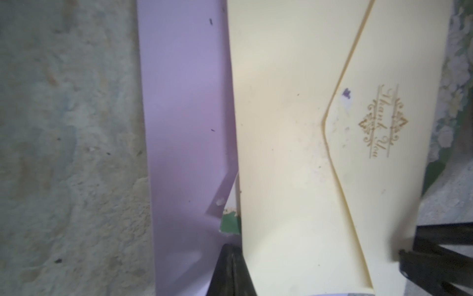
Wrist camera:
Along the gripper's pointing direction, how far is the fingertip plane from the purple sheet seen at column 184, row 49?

Around 23 mm

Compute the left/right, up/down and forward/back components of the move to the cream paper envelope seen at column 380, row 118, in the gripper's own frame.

Right 86 mm; up 64 mm; forward 29 mm

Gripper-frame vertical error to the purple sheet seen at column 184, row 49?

Up 95 mm

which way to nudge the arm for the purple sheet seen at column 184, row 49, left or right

Left

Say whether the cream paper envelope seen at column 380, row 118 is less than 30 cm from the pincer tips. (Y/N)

Y

